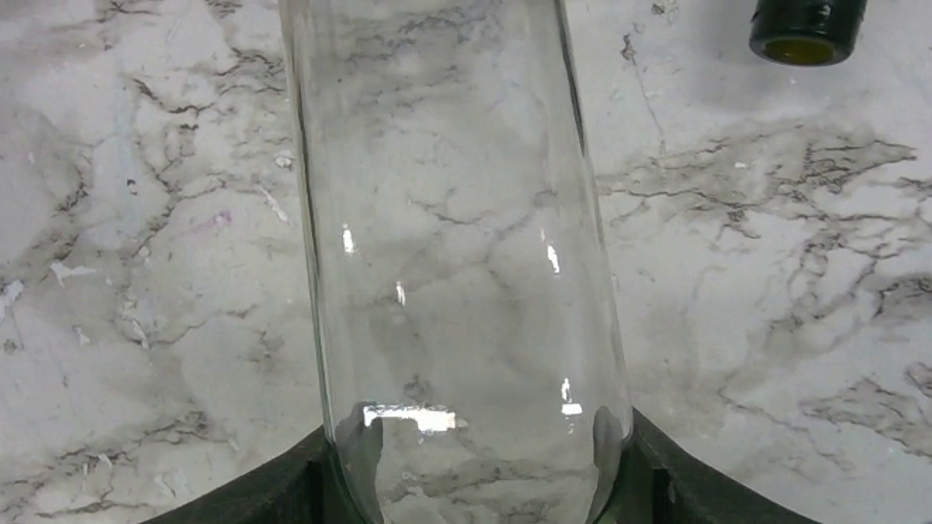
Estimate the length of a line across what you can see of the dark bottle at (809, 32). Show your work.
True span ≈ 2.9 cm
Opposite edges: (751, 32), (857, 32)
Apparent span = 857 − 751 = 106 px
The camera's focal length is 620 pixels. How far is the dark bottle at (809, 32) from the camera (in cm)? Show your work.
Distance from the camera = focal length × true span / apparent span = 620 × 2.9 / 106 = 17.0 cm
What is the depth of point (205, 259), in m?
0.235
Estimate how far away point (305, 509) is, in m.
0.092
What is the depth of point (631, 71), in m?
0.220
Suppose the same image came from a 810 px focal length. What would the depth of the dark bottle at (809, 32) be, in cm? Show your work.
Distance from the camera = focal length × true span / apparent span = 810 × 2.9 / 106 = 22.2 cm
